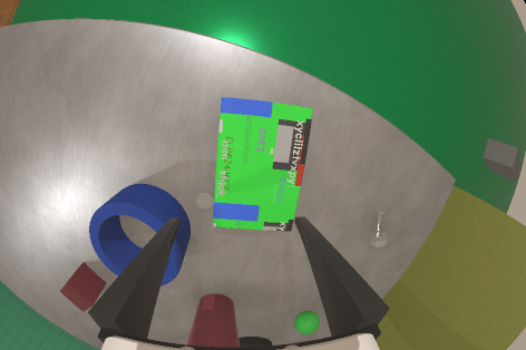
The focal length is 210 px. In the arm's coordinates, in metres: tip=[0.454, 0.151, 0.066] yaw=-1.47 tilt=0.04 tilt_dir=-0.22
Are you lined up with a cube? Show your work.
Cube: at (84, 288)
Where the gripper would land: (237, 204)
Offset right in the image ≈ -0.219 m
Offset up in the image ≈ -0.131 m
Image right, in the arm's axes = (cos(yaw), sin(yaw)) = (cos(-1.47), sin(-1.47)) = (0.101, -0.995)
Image up, in the arm's axes = (-sin(yaw), cos(yaw)) = (0.995, 0.101)
Move = offset right × image right + offset up × image up = -0.219 × (0.101, -0.995) + (-0.131) × (0.995, 0.101) = (-0.152, 0.205) m
Goal = tip + move = (0.454, 0.151) + (-0.152, 0.205) = (0.302, 0.356) m
Length of the move = √((-0.152)² + 0.205²) = 0.255 m
Lined up (within 0.02 m)? 0.255 ≥ 0.02, so no
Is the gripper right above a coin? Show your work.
Coin: at (205, 201)
Where the gripper would land: (237, 204)
Offset right in the image ≈ -0.032 m
Offset up in the image ≈ -0.005 m
Image right, in the arm's axes = (cos(yaw), sin(yaw)) = (cos(-1.47), sin(-1.47)) = (0.101, -0.995)
Image up, in the arm's axes = (-sin(yaw), cos(yaw)) = (0.995, 0.101)
Move = offset right × image right + offset up × image up = -0.032 × (0.101, -0.995) + (-0.005) × (0.995, 0.101) = (-0.008, 0.031) m
Goal = tip + move = (0.454, 0.151) + (-0.008, 0.031) = (0.446, 0.182) m
Length of the move = √((-0.008)² + 0.031²) = 0.032 m
Lined up (within 0.02 m)? 0.032 ≥ 0.02, so no
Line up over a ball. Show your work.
Ball: at (307, 322)
Where the gripper would land: (237, 204)
Offset right in the image ≈ 0.099 m
Offset up in the image ≈ -0.193 m
Image right, in the arm's axes = (cos(yaw), sin(yaw)) = (cos(-1.47), sin(-1.47)) = (0.101, -0.995)
Image up, in the arm's axes = (-sin(yaw), cos(yaw)) = (0.995, 0.101)
Move = offset right × image right + offset up × image up = 0.099 × (0.101, -0.995) + (-0.193) × (0.995, 0.101) = (-0.182, -0.118) m
Goal = tip + move = (0.454, 0.151) + (-0.182, -0.118) = (0.272, 0.033) m
Length of the move = √((-0.182)² + (-0.118)²) = 0.217 m
Lined up to begin with (within 0.02 m)? 0.217 ≥ 0.02, so no
